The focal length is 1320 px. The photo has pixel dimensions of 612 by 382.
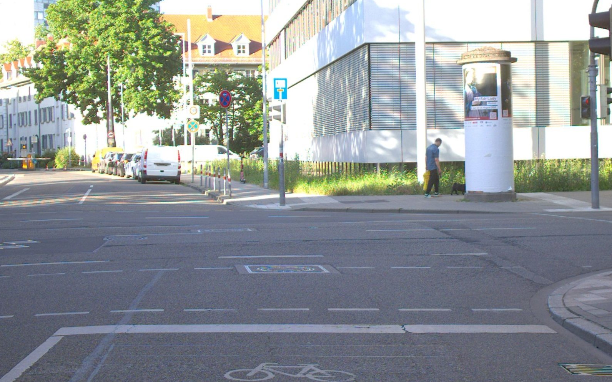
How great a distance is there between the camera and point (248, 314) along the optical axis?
1244 cm

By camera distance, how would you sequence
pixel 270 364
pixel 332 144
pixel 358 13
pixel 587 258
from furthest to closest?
pixel 332 144 → pixel 358 13 → pixel 587 258 → pixel 270 364

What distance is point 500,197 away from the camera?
36.0 meters

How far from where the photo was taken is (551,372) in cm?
946

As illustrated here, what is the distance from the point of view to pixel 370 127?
163 feet

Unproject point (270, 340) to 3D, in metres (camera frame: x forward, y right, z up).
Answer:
(10.76, -0.29, -1.21)

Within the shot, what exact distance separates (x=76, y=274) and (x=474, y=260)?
5.35m

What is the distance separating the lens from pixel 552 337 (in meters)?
11.2

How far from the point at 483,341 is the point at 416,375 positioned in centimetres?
182

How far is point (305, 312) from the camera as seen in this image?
12.7m

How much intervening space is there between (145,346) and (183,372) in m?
1.27

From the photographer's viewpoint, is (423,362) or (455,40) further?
(455,40)

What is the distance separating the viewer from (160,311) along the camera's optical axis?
12.6m

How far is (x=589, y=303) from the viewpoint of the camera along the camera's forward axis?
13.3m

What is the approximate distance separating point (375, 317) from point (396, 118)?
35.0m

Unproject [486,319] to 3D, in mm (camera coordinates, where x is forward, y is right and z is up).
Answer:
(12234, 1675, -1186)

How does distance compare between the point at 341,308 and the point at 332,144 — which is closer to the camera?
the point at 341,308

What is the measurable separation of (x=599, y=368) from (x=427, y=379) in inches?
59.4

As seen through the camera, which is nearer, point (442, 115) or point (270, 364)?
point (270, 364)

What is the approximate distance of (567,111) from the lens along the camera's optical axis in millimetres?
47628

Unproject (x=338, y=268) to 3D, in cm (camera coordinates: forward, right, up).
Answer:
(1686, 42, -99)

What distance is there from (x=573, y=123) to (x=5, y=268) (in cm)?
3295

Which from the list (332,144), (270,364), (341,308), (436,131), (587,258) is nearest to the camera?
(270,364)
